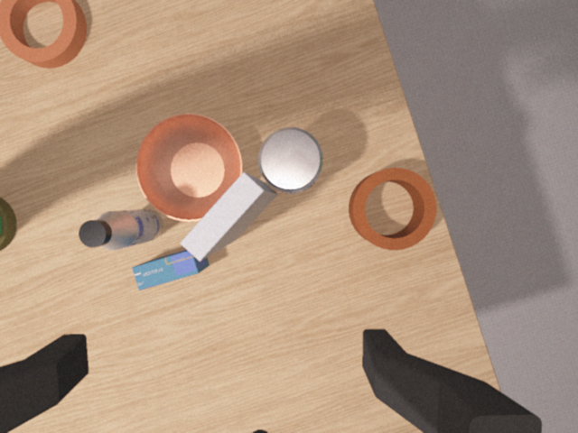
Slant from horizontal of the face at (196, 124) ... 52°
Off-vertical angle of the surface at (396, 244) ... 90°
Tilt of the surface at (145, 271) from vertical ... 90°
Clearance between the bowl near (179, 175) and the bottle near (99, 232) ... 0.016 m
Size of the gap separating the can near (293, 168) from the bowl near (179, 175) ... 0.028 m
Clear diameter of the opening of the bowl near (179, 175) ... 0.138 m
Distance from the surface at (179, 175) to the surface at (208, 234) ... 0.213 m
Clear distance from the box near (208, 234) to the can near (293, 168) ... 0.005 m
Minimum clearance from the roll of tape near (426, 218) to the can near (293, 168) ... 0.054 m
